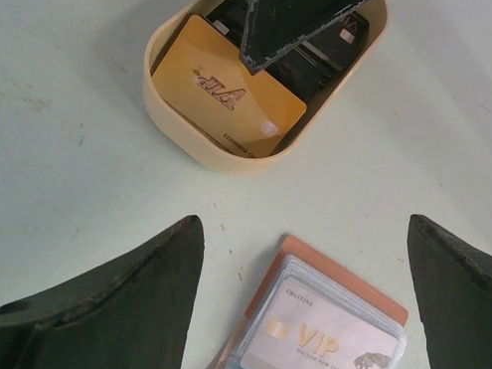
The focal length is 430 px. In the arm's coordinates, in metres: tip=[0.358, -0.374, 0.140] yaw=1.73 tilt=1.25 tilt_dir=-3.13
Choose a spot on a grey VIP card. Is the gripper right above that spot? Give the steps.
Grey VIP card: at (322, 341)
Spot straight below the gripper: (222, 265)
Error right in the picture: about 0.059 m
Error up in the picture: about -0.044 m
Picture right, in the arm's axes = (cos(yaw), sin(yaw)) = (cos(1.73), sin(1.73)) = (-0.159, 0.987)
Picture up, in the arm's axes = (-sin(yaw), cos(yaw)) = (-0.987, -0.159)
Move = error right * picture right + error up * picture up = 0.059 * (-0.159, 0.987) + (-0.044) * (-0.987, -0.159) = (0.034, 0.065) m
Goal = tip + move = (0.358, -0.374) + (0.034, 0.065) = (0.392, -0.309) m
Length of the move = sqrt(0.034^2 + 0.065^2) = 0.073 m
Lined up (within 0.02 m)? 0.073 >= 0.02, so no
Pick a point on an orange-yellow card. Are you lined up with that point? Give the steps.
Orange-yellow card: at (223, 96)
Spot straight below the gripper: (222, 265)
Error right in the picture: about -0.015 m
Error up in the picture: about 0.091 m
Picture right, in the arm's axes = (cos(yaw), sin(yaw)) = (cos(1.73), sin(1.73)) = (-0.159, 0.987)
Picture up, in the arm's axes = (-sin(yaw), cos(yaw)) = (-0.987, -0.159)
Move = error right * picture right + error up * picture up = -0.015 * (-0.159, 0.987) + 0.091 * (-0.987, -0.159) = (-0.087, -0.029) m
Goal = tip + move = (0.358, -0.374) + (-0.087, -0.029) = (0.271, -0.403) m
Length of the move = sqrt((-0.087)^2 + (-0.029)^2) = 0.092 m
Lined up (within 0.02 m)? 0.092 >= 0.02, so no
